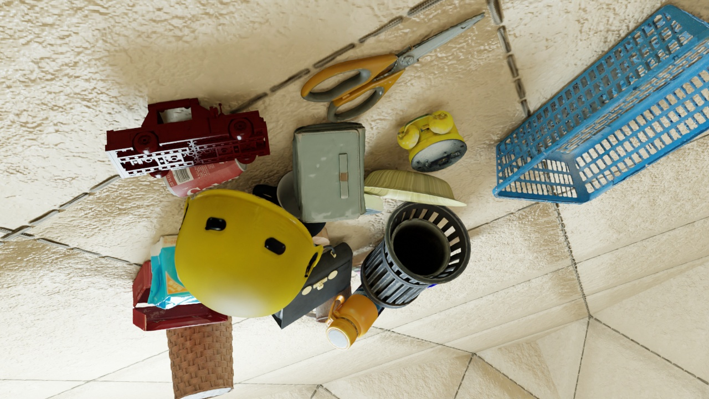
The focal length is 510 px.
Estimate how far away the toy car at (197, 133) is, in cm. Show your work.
Edge pixels: (105, 145), (266, 125)
Physical span parallel to the image plane ≈ 18.5 cm
Span in pixels = √((266 - 105)² + (145 - 125)²) = 162 px
Depth = focal length · physical span / span in pixels = 510 · 18.5 / 162 = 58.2 cm
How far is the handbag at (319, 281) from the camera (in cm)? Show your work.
Edge pixels: (348, 244), (280, 328)
Physical span parallel to the image plane ≈ 21.1 cm
Span in pixels = √((348 - 280)² + (328 - 244)²) = 108 px
Depth = focal length · physical span / span in pixels = 510 · 21.1 / 108 = 99.6 cm
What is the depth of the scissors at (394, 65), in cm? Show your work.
Edge pixels: (308, 80), (480, 20)
Physical span parallel to the image plane ≈ 20.9 cm
Span in pixels = √((480 - 308)² + (80 - 20)²) = 182 px
Depth = focal length · physical span / span in pixels = 510 · 20.9 / 182 = 58.6 cm
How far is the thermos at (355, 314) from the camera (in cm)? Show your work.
Edge pixels: (368, 297), (328, 340)
Physical span parallel to the image plane ≈ 12.8 cm
Span in pixels = √((368 - 328)² + (340 - 297)²) = 59 px
Depth = focal length · physical span / span in pixels = 510 · 12.8 / 59 = 110.6 cm
